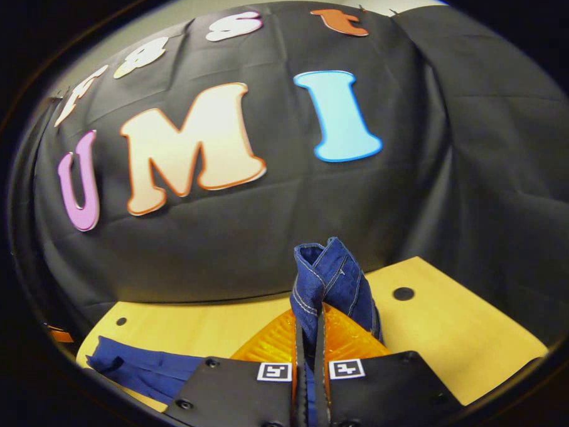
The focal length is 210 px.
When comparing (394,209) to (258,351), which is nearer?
(258,351)

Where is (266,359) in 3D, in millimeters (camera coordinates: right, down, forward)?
(-10, 70, 64)

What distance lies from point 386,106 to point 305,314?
50.9cm

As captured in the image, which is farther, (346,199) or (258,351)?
(346,199)

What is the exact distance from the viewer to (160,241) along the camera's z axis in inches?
15.80

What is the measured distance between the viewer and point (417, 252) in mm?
486

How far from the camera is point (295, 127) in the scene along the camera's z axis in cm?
37.4

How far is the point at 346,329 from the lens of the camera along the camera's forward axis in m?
0.09

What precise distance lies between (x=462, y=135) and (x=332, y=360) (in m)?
0.53

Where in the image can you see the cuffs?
(330,277)

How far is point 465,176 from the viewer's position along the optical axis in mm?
333

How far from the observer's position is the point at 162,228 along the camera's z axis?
1.297ft

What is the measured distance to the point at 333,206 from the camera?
424 mm

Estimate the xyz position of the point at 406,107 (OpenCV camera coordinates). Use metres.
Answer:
(0.297, -0.313, 0.370)

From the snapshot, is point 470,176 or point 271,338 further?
point 470,176

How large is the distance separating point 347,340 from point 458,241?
1.817 feet

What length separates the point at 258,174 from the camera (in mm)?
391

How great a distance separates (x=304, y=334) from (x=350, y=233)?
0.38 m
